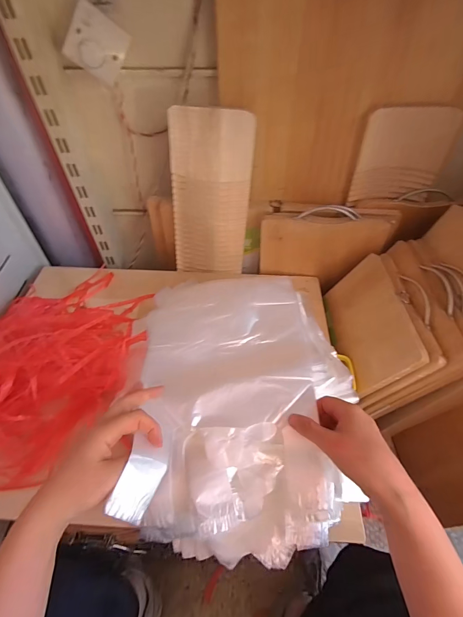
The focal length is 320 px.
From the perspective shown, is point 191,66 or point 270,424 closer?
point 270,424

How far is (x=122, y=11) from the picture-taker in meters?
0.50

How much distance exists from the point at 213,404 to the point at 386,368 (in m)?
0.33

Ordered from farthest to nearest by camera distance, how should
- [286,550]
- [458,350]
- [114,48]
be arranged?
[114,48]
[458,350]
[286,550]

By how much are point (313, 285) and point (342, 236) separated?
131 millimetres

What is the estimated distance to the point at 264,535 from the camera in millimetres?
385

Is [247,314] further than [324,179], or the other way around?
[324,179]

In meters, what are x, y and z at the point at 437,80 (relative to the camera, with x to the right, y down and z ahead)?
(0.352, -0.390, 0.538)

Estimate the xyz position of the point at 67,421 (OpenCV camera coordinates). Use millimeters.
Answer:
(-270, 187, 521)

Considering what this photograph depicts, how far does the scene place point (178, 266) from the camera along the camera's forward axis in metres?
0.75

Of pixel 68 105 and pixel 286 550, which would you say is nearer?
pixel 286 550

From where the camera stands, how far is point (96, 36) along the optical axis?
0.51 m

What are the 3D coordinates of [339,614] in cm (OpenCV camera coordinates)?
(12.8, 36.3, 37.5)

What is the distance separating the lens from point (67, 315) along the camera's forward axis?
2.111 ft

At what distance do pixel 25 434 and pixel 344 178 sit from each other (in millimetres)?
756

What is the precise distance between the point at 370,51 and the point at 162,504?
0.73m

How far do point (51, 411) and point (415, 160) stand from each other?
0.80 m

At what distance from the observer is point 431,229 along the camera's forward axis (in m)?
0.62

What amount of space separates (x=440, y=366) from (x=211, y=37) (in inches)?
25.76

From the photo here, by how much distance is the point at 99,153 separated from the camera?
70.1 cm

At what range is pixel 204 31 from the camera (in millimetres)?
524

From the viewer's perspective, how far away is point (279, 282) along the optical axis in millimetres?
553

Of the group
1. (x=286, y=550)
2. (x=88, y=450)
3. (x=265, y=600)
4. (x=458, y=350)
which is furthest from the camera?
(x=265, y=600)
